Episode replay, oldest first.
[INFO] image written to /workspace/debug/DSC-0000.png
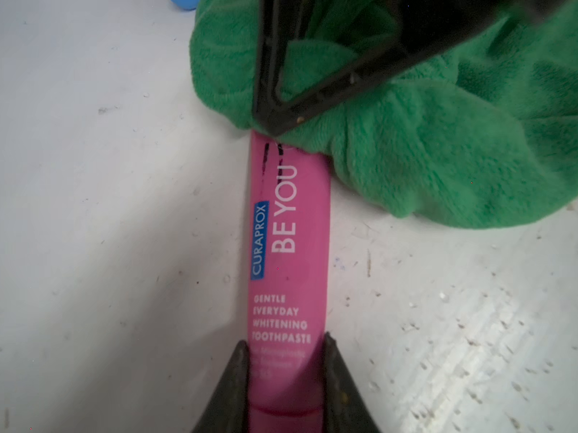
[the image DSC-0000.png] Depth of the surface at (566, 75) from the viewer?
I'd estimate 107 mm.
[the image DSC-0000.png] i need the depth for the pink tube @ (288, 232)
Looks like 93 mm.
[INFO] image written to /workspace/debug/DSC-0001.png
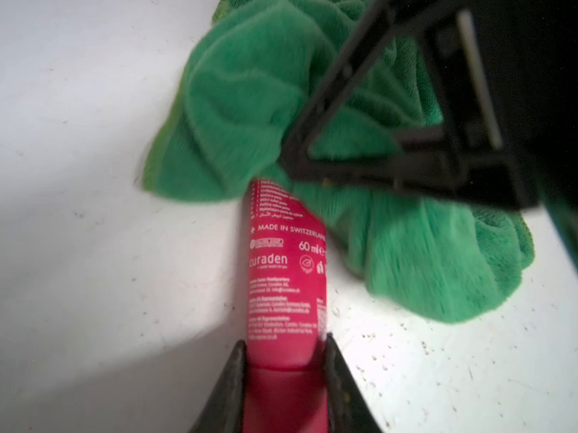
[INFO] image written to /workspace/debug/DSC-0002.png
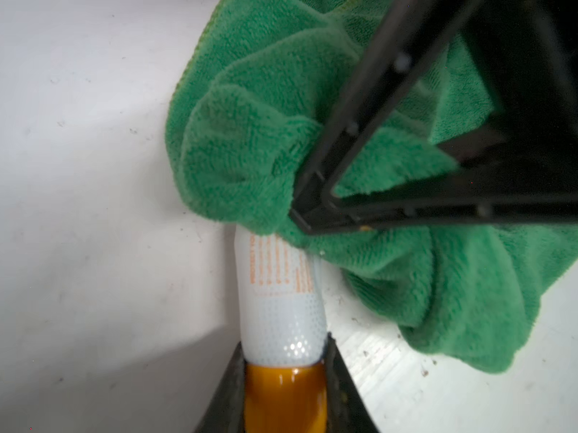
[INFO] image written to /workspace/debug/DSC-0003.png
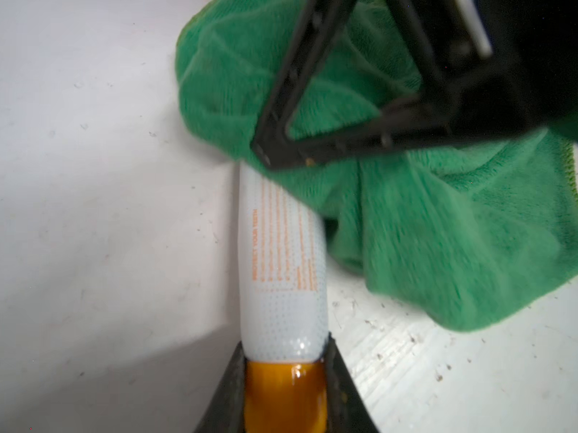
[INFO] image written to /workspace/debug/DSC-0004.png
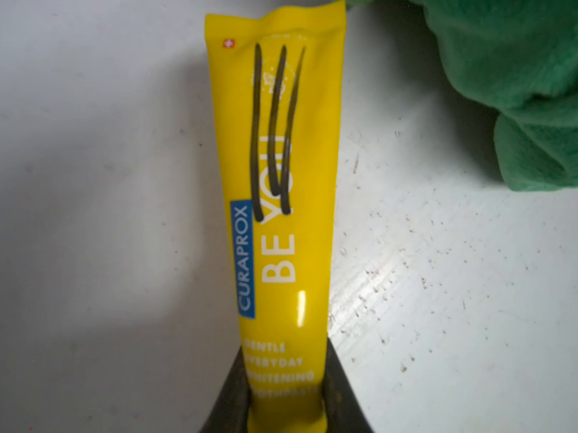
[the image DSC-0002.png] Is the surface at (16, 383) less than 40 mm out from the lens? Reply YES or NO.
NO
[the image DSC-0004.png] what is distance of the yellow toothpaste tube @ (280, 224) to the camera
71 mm.
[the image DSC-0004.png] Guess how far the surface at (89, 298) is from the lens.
I'd estimate 101 mm.
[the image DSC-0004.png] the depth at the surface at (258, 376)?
Roughly 72 mm.
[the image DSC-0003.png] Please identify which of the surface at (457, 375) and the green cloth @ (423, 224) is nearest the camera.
Should be the green cloth @ (423, 224).
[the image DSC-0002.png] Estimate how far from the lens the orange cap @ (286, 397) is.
The depth is 76 mm.
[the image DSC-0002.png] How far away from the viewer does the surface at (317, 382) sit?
80 mm, roughly.
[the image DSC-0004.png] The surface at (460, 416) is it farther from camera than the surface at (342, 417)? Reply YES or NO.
YES
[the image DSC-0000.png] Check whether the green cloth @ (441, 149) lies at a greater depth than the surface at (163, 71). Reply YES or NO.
NO
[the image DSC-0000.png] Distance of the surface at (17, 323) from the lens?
That's 126 mm.
